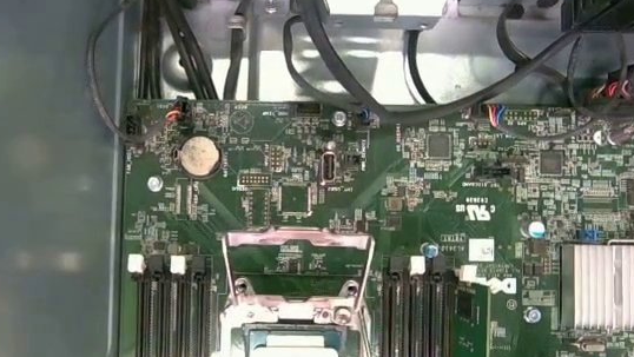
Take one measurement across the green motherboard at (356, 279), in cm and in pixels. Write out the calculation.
Physical size ≈ 22.8 cm
Edge pixels: (121, 279), (578, 279)
Apparent size = 578 − 121 = 457 px
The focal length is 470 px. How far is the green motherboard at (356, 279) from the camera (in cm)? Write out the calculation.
Distance from the camera = focal length × physical size / apparent size = 470 × 22.8 / 457 = 23.4 cm
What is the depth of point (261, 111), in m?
0.243
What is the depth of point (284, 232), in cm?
23.8
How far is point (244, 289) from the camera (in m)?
0.239
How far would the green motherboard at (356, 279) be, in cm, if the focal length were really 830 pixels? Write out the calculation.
Distance from the camera = focal length × physical size / apparent size = 830 × 22.8 / 457 = 41.4 cm
